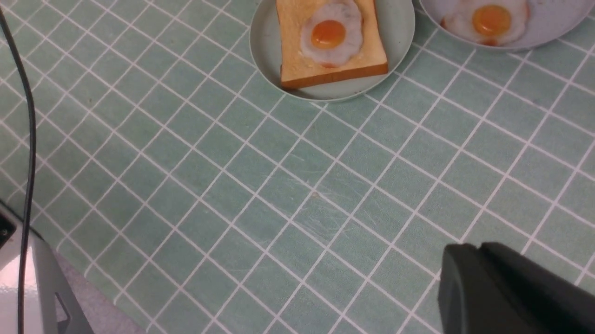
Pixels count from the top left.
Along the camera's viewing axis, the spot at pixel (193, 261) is 43.6 cm out.
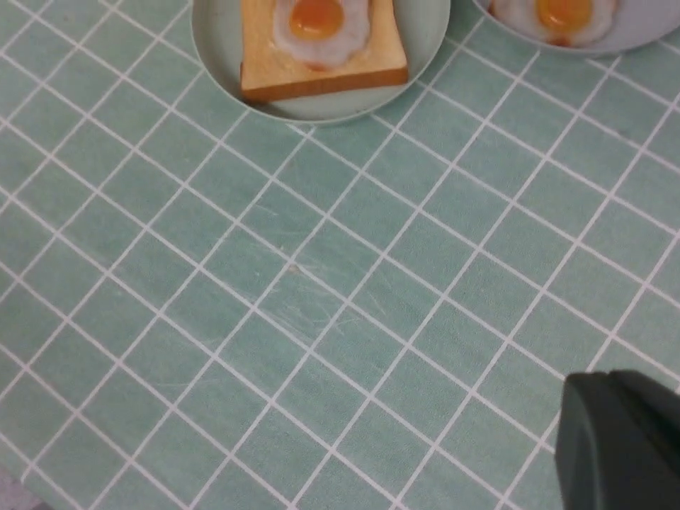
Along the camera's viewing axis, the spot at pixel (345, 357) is 40.7 cm out.
